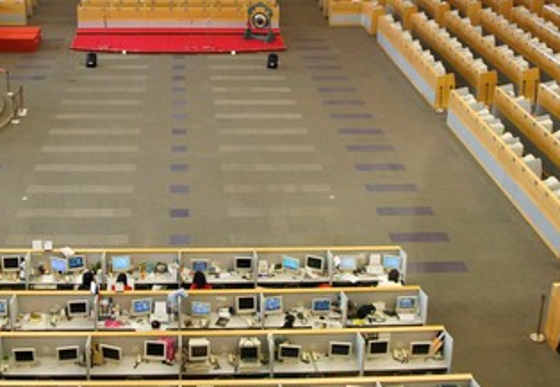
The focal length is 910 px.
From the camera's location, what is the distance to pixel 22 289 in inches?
540

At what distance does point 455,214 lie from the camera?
17606mm

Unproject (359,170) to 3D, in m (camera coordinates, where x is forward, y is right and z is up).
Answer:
(19.35, 1.65, 0.49)

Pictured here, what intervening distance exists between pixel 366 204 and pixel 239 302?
5322 mm

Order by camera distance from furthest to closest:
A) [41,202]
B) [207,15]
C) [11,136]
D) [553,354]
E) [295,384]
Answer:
1. [207,15]
2. [11,136]
3. [41,202]
4. [553,354]
5. [295,384]

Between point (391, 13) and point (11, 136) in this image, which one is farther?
point (391, 13)

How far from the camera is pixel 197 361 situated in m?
12.0

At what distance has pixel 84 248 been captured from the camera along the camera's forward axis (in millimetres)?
15364

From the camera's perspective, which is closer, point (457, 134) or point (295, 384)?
point (295, 384)

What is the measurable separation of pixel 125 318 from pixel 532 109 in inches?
511

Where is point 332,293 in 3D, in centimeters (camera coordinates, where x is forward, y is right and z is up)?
(1324, 75, -144)

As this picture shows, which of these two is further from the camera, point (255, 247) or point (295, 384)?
point (255, 247)

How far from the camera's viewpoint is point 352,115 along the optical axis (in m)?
22.6

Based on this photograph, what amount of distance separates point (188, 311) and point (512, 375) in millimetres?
4626

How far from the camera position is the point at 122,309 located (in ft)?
42.8

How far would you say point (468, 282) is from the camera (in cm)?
1528

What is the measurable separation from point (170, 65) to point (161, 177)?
26.9 ft

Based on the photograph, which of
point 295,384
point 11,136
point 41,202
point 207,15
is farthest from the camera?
point 207,15

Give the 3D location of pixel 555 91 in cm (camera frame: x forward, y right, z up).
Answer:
(2123, 624, 231)

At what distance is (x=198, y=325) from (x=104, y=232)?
4025 millimetres

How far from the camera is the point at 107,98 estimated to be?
904 inches

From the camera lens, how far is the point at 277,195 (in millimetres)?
17940

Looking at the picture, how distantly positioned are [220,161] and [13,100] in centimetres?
628
